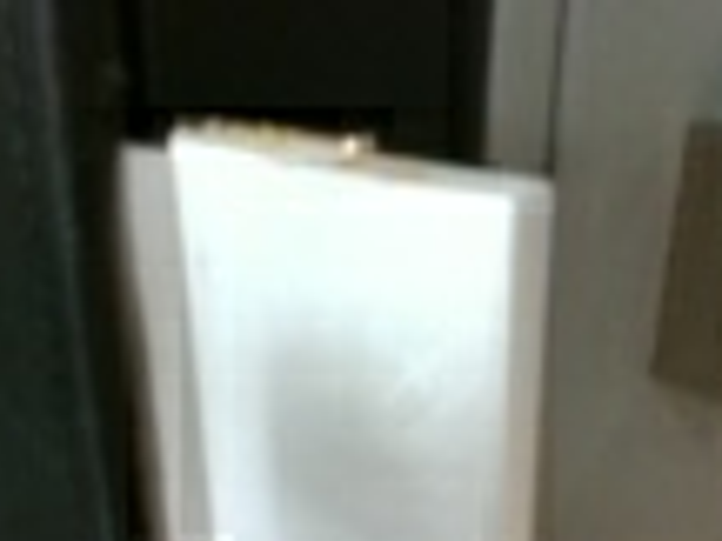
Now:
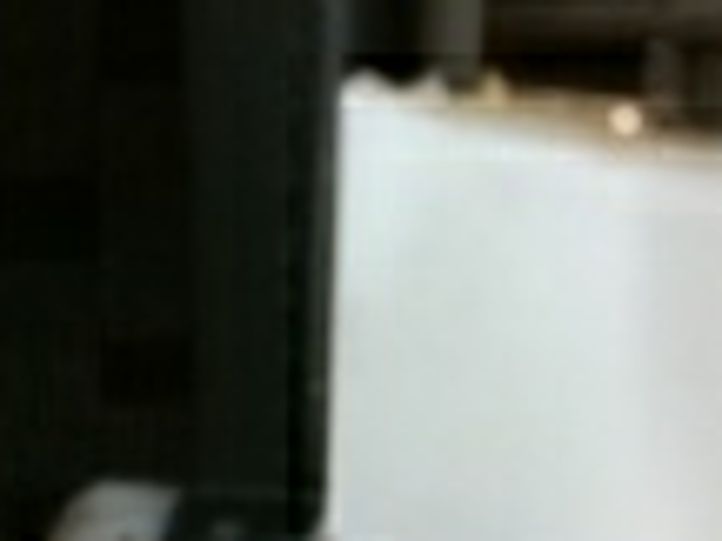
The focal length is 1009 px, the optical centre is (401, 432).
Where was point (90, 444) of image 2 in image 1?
out of view
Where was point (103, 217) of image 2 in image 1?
out of view
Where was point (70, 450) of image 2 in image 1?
out of view
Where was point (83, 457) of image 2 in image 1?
out of view
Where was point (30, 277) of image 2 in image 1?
out of view
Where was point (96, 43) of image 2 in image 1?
out of view
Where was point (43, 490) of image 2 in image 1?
out of view
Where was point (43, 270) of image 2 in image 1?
out of view
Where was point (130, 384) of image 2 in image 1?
out of view
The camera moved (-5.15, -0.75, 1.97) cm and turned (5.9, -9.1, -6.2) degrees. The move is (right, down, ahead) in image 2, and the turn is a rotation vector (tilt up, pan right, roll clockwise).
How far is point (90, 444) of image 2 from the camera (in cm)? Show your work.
Match in image 1: out of view, so can't triangulate
Depth ≈ 36.9 cm
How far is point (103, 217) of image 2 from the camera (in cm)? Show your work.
Match in image 1: out of view, so can't triangulate
Depth ≈ 33.5 cm
